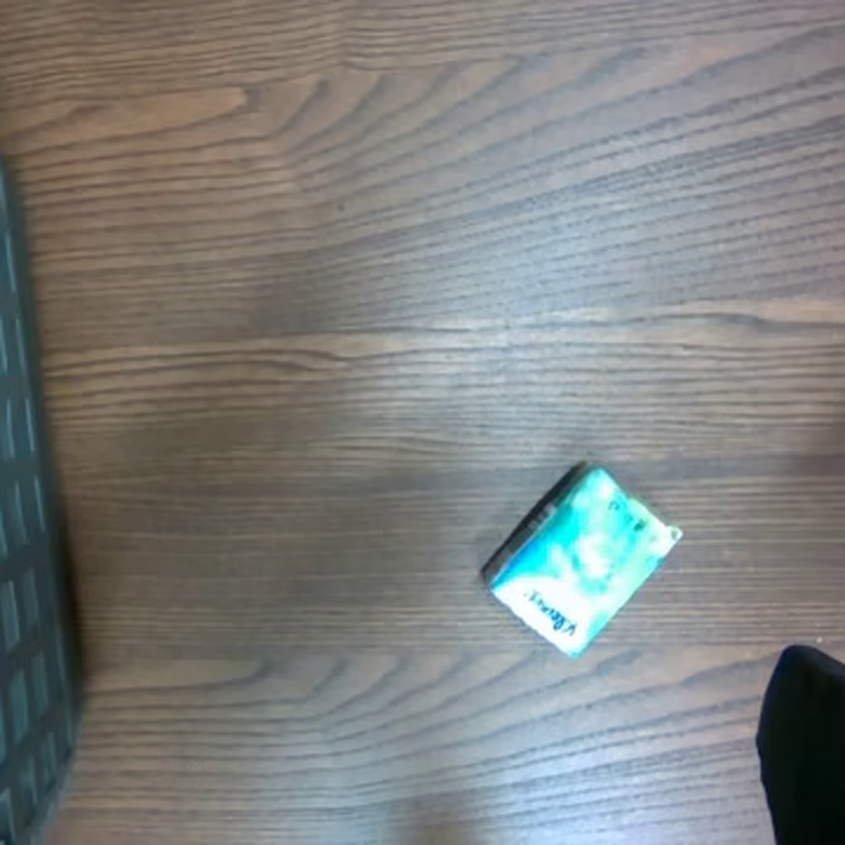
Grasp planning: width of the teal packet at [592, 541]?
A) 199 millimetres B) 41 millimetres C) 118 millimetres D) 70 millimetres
D

